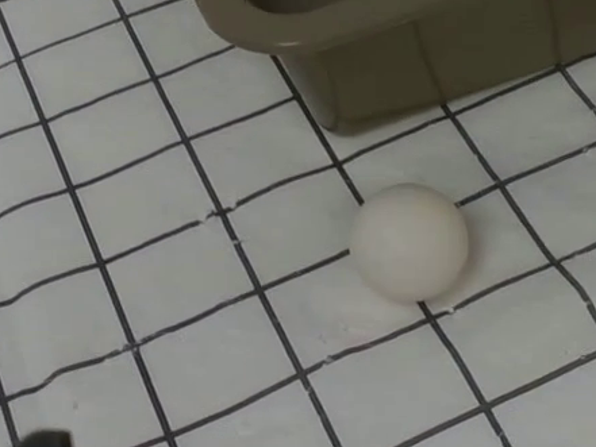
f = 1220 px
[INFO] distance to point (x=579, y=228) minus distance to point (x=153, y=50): -8.5 centimetres
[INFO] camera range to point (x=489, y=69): 45.6 centimetres
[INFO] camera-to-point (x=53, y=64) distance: 51.7 centimetres
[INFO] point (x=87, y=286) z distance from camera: 44.5 centimetres
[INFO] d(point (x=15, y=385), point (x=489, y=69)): 20.7 centimetres
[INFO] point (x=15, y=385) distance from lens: 42.5 centimetres
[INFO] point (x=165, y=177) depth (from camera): 47.1 centimetres
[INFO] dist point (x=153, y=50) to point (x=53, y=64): 4.3 centimetres
